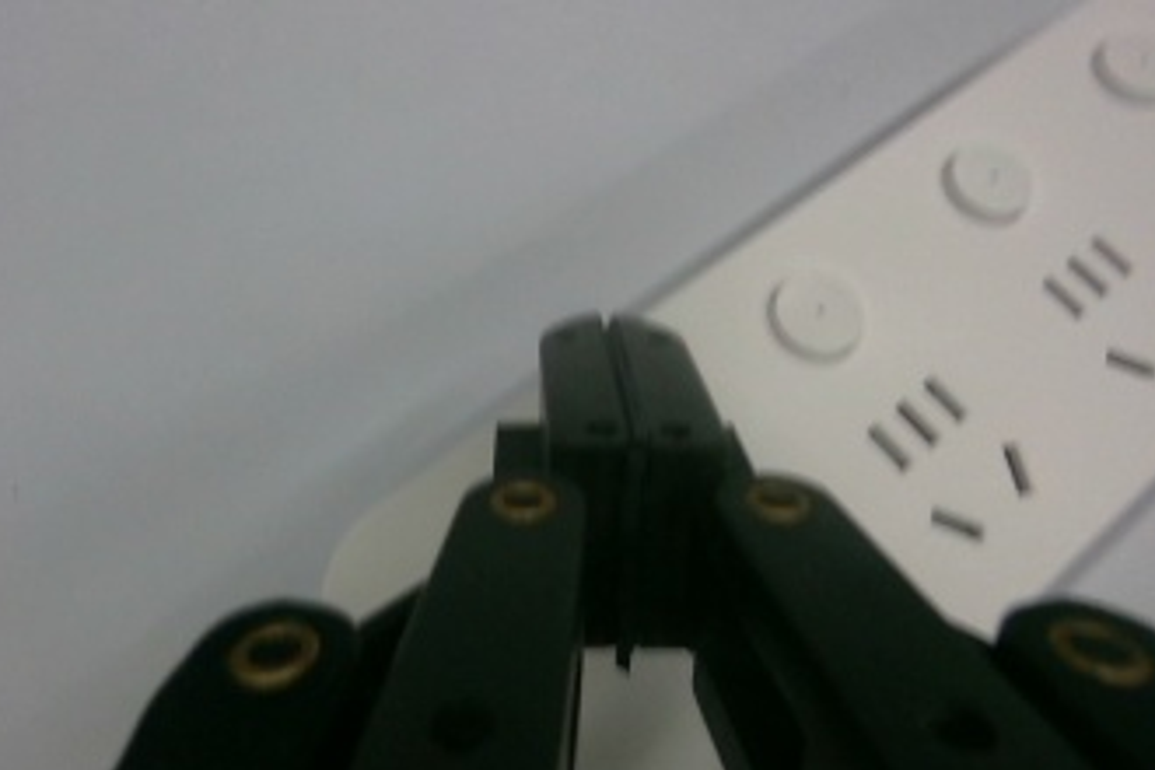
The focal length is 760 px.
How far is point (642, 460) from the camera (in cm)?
8.2
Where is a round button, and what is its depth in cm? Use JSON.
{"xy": [813, 302], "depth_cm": 11.9}
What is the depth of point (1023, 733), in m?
0.05
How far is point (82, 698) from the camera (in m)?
0.12
